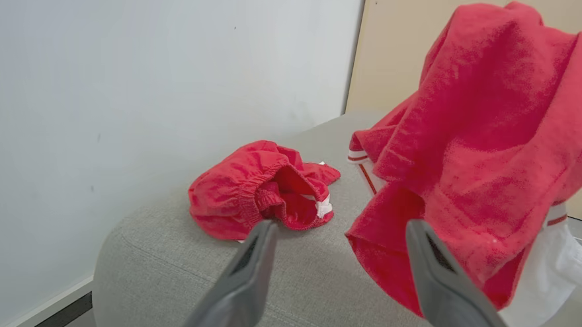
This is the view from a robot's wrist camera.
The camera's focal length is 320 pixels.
Looking at pixel (x=241, y=46) and pixel (x=42, y=207), what sits nearer the lens is pixel (x=42, y=207).
The straight-line distance between pixel (x=241, y=46) and pixel (x=469, y=128) is 30.9 inches.
Pixel (x=160, y=102) appears at a camera distance of 28.4 inches.
Of pixel (x=153, y=72) and pixel (x=469, y=128), the camera is farther from pixel (x=153, y=72).
Of pixel (x=288, y=59) and pixel (x=106, y=12), the lower depth value goes to pixel (x=106, y=12).
The vector from pixel (x=106, y=12) to pixel (x=160, y=102) has a length of 7.3 inches.
